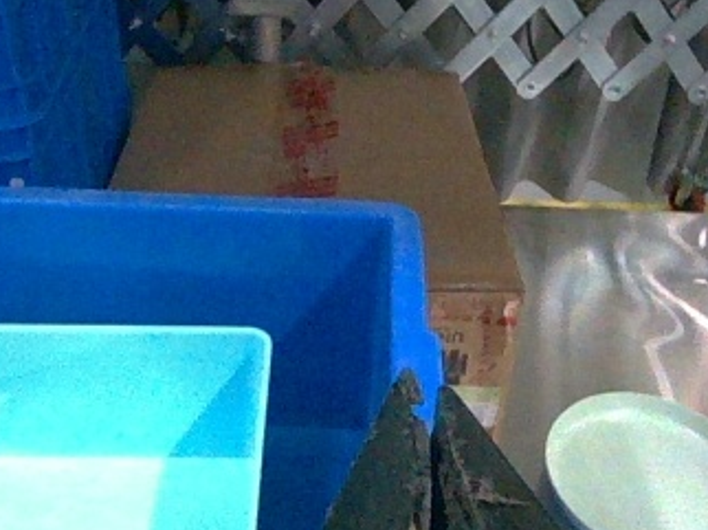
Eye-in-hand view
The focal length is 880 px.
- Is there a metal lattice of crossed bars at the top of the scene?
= Yes, a metal lattice of crossed bars is visible at the top.
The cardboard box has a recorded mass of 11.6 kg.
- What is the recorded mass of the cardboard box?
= 11.6 kg
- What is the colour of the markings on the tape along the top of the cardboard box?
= Red
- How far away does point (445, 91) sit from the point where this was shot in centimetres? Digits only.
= 105.6
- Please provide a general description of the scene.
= A large blue bin holding a lighter, turquoise container occupies the left side of the view, with a cardboard box behind it. A pale round object rests at the lower right near a shiny, reflective surface, and a metal lattice crosses the top. Dark, worn gripper fingers extend into view from the bottom edge.
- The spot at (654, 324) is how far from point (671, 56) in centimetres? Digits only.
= 37.9
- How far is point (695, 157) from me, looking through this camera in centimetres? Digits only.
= 194.0
